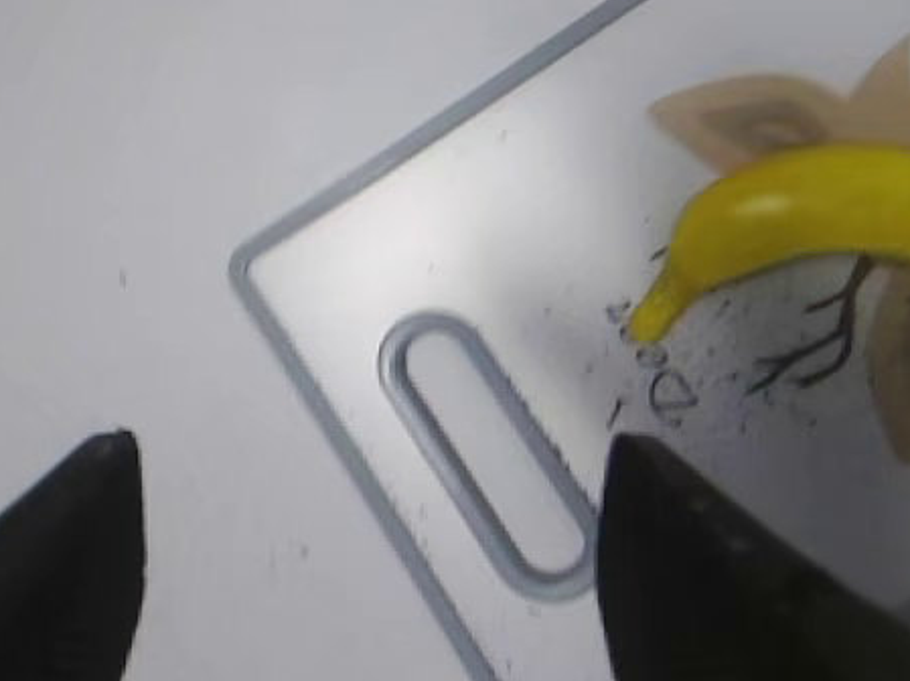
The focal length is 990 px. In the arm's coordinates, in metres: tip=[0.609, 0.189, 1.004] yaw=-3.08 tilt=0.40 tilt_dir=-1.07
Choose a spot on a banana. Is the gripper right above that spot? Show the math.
Banana: at (825, 199)
Where the gripper would land: (479, 340)
Offset right in the image ~ 0.103 m
Offset up in the image ~ 0.048 m
Image right, in the arm's axes = (cos(yaw), sin(yaw)) = (cos(-3.08), sin(-3.08)) = (-0.998, -0.062)
Image up, in the arm's axes = (-sin(yaw), cos(yaw)) = (0.062, -0.998)
Move = offset right * image right + offset up * image up = 0.103 * (-0.998, -0.062) + 0.048 * (0.062, -0.998) = (-0.100, -0.054) m
New position = tip + move = (0.609, 0.189) + (-0.100, -0.054) = (0.509, 0.135) m
Length of the move = sqrt((-0.100)**2 + (-0.054)**2) = 0.114 m
Lined up (within 0.02 m)? 0.114 >= 0.02, so no
